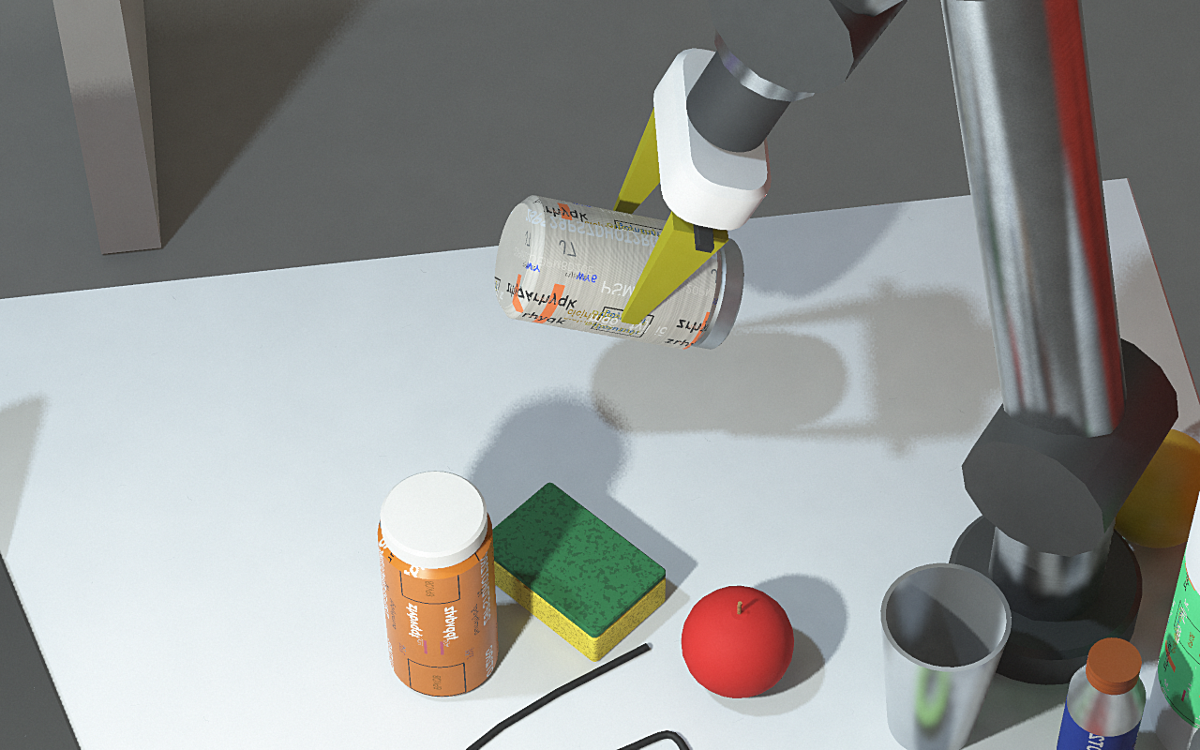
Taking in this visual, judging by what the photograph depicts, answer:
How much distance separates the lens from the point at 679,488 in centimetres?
202.2

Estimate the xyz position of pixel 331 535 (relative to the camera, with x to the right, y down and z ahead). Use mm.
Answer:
(-167, 100, 2000)

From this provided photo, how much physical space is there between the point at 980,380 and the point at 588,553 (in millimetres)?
300

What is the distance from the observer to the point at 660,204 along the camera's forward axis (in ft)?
10.123

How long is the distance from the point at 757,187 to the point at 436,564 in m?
0.280

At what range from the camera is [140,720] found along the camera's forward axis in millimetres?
1917

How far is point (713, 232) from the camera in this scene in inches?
72.75

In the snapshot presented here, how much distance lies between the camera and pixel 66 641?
6.404 feet

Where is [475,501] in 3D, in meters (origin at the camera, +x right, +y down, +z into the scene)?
(-0.071, 0.072, 1.832)

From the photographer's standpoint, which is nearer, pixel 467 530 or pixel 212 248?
pixel 467 530

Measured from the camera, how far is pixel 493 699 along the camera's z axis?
192.5 centimetres

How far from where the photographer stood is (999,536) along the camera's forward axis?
189.4 cm

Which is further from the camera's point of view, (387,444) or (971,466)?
(387,444)

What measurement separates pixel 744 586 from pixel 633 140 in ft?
4.181

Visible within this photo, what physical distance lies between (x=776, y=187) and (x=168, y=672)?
128.9cm

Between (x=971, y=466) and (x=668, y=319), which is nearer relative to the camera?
(x=971, y=466)

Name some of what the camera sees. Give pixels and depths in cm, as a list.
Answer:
- bottle (1104,699): 181.3 cm
- sponge (575,572): 194.3 cm

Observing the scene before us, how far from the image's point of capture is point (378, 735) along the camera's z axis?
191.0 cm
